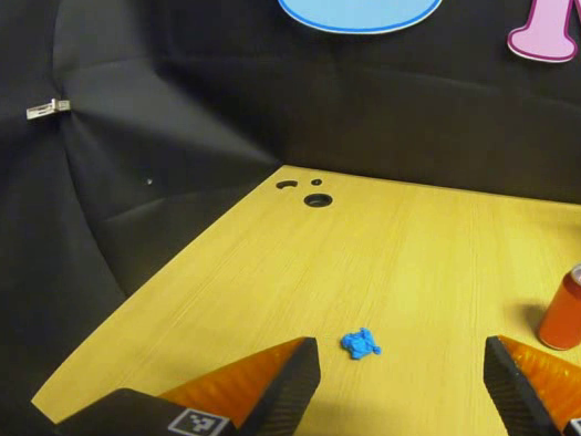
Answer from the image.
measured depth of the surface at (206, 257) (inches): 21
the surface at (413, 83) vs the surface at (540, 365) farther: surface at (413, 83)
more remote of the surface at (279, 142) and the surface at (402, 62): surface at (279, 142)
